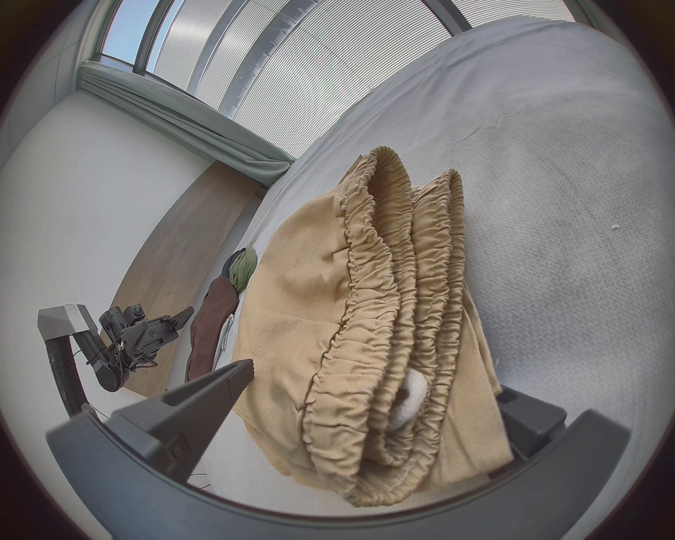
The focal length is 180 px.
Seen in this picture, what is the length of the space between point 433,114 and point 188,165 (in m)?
1.48

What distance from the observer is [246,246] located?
611 millimetres

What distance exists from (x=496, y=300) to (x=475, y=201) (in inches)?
2.34

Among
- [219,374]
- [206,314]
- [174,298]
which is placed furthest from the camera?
[174,298]

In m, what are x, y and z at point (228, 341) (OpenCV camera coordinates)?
(-0.243, 0.159, 0.357)

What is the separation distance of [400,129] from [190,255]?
1074 mm

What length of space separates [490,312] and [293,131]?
4.392 ft

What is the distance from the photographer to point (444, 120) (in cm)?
13.8

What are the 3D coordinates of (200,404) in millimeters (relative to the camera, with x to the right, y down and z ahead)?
(-49, 48, 47)

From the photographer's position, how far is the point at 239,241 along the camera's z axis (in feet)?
3.40

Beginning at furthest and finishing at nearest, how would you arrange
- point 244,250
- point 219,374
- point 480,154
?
point 244,250, point 480,154, point 219,374

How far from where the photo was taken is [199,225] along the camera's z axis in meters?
0.89

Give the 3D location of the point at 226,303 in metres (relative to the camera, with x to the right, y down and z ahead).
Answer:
(-0.284, 0.085, 0.426)

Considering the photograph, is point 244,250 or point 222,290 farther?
point 244,250

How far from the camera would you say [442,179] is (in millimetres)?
78

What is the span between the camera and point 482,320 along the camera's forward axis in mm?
62

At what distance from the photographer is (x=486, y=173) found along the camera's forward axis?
0.278 ft

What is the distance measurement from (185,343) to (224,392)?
98.0 centimetres

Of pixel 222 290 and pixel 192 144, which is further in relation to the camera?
pixel 192 144

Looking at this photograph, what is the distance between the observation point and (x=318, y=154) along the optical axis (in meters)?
0.54

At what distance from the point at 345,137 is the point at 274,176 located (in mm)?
904

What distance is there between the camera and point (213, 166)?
1.03 m

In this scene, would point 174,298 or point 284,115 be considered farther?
point 284,115
